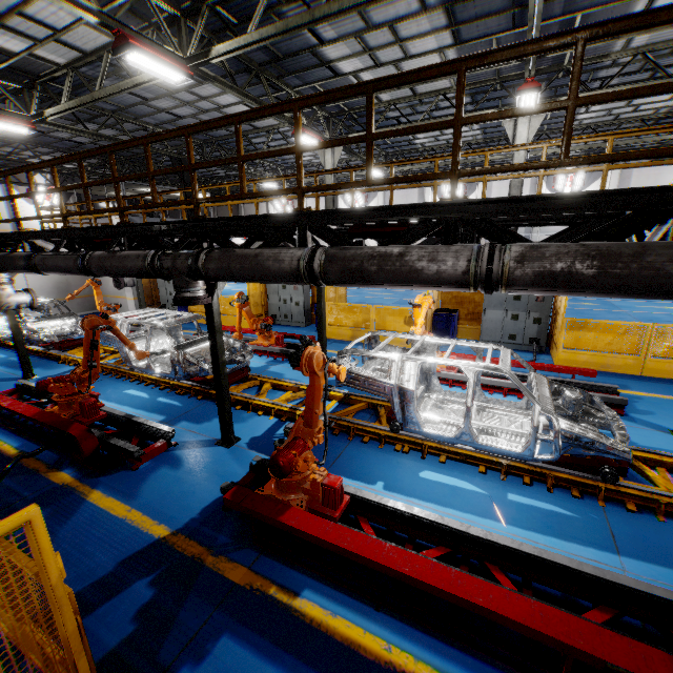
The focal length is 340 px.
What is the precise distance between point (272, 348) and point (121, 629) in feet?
27.4

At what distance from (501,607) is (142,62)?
11.2 m

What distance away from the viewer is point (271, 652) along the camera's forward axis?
322cm

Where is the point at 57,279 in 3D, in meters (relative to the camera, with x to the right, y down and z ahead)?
(-15.44, -3.17, 18.61)

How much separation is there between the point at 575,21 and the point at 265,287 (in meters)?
13.6

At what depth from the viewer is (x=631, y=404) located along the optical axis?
784 centimetres

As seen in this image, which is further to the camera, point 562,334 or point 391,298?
point 391,298

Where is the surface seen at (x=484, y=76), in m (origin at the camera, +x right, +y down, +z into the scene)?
(5.08, -8.95, 11.58)

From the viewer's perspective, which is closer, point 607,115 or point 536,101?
point 536,101

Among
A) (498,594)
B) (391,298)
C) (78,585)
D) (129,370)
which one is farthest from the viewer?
(391,298)

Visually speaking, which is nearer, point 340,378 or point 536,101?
point 340,378

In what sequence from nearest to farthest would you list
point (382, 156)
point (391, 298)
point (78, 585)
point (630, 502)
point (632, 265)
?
point (632, 265)
point (78, 585)
point (630, 502)
point (382, 156)
point (391, 298)

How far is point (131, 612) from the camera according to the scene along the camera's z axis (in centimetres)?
360

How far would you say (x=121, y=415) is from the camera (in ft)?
23.0

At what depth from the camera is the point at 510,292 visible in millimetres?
3352

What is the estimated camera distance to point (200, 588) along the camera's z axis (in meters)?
3.84

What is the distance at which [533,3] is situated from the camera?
631cm

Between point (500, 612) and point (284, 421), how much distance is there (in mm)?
5167

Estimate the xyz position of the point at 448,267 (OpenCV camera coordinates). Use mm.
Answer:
(1140, -701, 3426)

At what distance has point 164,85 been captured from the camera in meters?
11.8

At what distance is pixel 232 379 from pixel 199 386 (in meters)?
0.89

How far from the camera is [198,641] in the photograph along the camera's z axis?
3.32 m

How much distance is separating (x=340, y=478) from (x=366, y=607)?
4.43ft
